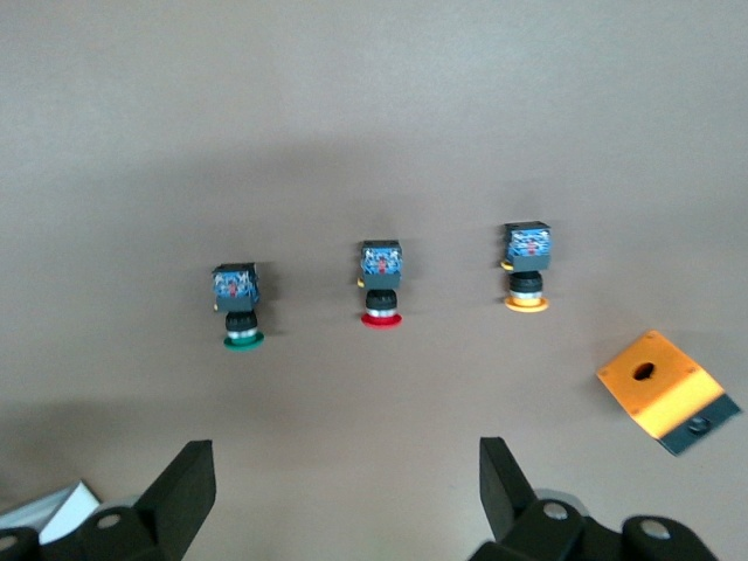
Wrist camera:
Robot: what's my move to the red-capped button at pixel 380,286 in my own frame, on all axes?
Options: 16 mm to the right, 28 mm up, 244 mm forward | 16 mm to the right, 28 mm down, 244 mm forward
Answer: 16 mm to the right, 28 mm up, 244 mm forward
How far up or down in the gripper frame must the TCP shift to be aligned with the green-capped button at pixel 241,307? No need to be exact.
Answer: 8 mm up
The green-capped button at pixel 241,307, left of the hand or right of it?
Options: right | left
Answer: left
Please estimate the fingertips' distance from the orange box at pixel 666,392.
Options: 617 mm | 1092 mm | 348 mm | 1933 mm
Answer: 348 mm
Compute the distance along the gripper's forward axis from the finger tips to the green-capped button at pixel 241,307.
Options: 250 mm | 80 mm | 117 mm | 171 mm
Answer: 250 mm
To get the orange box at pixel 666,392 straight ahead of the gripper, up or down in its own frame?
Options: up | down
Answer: down
